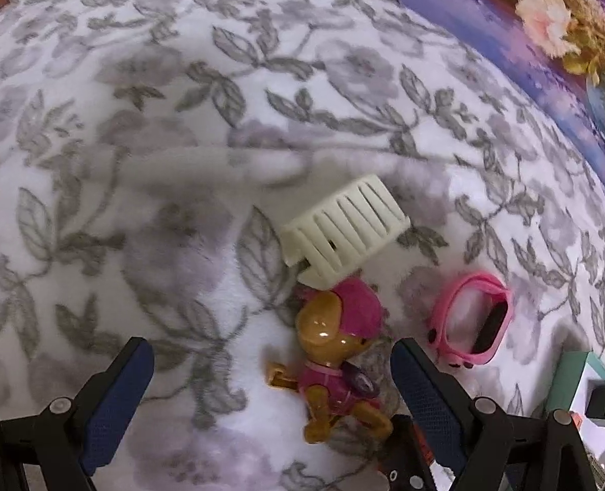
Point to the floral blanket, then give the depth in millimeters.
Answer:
(118, 159), 154 millimeters

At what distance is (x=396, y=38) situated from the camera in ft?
0.780

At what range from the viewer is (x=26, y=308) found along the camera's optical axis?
0.407 ft

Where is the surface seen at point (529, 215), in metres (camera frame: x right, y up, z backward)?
(0.189, 0.026, -0.207)

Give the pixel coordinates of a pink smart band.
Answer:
(470, 319)

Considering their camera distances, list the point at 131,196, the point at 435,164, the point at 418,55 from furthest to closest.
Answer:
the point at 418,55 → the point at 435,164 → the point at 131,196

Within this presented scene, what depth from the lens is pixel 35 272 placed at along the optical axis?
0.429 ft

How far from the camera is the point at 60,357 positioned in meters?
0.123

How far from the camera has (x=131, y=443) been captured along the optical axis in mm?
119

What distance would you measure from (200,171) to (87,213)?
0.070 metres

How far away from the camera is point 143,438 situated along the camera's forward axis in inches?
4.81

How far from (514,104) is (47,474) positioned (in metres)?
0.406

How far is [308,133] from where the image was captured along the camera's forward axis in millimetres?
187

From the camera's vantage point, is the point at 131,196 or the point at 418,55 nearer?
the point at 131,196

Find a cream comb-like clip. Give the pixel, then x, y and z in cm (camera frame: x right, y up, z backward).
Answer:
[345, 228], at (1.7, 0.7, -12.5)

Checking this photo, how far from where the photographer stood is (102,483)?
107mm

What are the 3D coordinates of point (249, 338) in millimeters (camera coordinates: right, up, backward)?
(-25, -46, -148)

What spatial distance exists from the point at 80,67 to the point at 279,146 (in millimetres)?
182

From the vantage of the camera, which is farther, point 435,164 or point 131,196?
point 435,164

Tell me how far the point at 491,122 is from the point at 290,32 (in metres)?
0.190
